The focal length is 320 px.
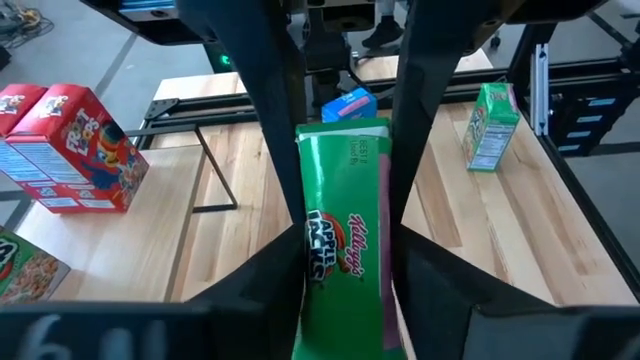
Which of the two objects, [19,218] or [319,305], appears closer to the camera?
[319,305]

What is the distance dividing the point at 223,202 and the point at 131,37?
3.19 meters

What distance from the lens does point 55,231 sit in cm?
35.6

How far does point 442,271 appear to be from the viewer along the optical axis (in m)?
0.07

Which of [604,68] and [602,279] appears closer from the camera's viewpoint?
[602,279]

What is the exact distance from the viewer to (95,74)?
2589 mm

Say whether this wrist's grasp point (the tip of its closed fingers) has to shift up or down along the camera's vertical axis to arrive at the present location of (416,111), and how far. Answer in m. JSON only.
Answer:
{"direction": "up", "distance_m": 0.041}

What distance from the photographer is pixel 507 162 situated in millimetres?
543

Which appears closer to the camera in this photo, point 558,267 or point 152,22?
point 152,22

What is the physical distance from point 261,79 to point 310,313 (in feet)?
0.23

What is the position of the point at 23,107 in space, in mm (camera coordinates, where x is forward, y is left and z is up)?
(298, 278, 70)

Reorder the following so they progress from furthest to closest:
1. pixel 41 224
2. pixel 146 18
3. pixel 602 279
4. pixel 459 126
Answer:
pixel 459 126 → pixel 602 279 → pixel 41 224 → pixel 146 18

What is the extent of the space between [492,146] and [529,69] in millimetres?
226

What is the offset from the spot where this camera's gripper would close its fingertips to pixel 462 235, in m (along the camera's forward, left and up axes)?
(0.360, -0.194, -0.058)

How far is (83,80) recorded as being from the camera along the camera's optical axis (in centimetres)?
253.5

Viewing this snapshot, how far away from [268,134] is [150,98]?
2570mm

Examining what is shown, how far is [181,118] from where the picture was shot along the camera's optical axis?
67.5 cm

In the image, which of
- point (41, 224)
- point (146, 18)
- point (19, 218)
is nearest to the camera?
point (146, 18)

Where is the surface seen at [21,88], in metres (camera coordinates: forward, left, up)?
(0.311, 0.291, 0.091)

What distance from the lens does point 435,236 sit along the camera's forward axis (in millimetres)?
473

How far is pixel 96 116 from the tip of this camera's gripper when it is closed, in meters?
0.33

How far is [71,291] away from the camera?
0.31 meters

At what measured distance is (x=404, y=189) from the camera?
105 millimetres

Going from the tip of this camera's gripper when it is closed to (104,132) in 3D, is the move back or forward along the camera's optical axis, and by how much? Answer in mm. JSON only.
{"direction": "forward", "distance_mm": 224}

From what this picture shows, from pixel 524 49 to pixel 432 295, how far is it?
67.1cm

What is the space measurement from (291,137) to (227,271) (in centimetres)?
41.3

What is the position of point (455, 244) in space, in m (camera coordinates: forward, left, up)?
(0.462, -0.191, -0.089)
